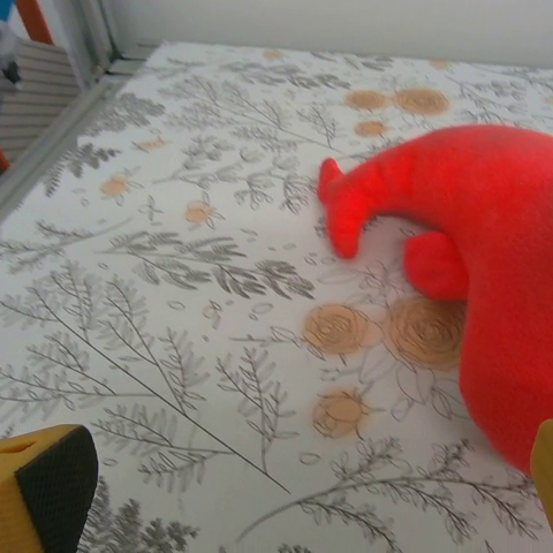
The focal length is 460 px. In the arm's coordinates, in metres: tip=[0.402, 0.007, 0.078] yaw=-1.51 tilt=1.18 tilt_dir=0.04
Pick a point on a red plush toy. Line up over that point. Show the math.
Red plush toy: pixel (552, 236)
Where the gripper would land: (307, 532)
Offset right in the image ≈ 0.072 m
Offset up in the image ≈ 0.060 m
Image right, in the arm's axes = (cos(yaw), sin(yaw)) = (cos(-1.51), sin(-1.51)) = (0.061, -0.998)
Image up, in the arm's axes = (-sin(yaw), cos(yaw)) = (0.998, 0.061)
Move = offset right × image right + offset up × image up = 0.072 × (0.061, -0.998) + 0.060 × (0.998, 0.061) = (0.064, -0.068) m
Target = tip + move = (0.402, 0.007) + (0.064, -0.068) = (0.466, -0.061) m
Distance to move = √(0.064² + (-0.068)²) = 0.093 m
Lined up before moving (within 0.02 m)? 0.093 ≥ 0.02, so no
